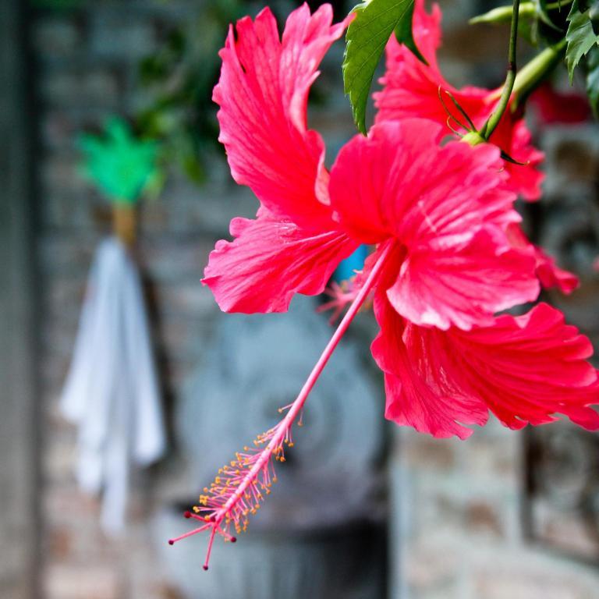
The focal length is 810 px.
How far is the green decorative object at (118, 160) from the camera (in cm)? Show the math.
Edges: (82, 134), (144, 191)
True size: about 20.4 cm
Apparent size = sqrt((144 - 82)^2 + (191 - 134)^2) = 84 px
Distance = focal length * true size / apparent size = 810 * 20.4 / 84 = 196.7 cm
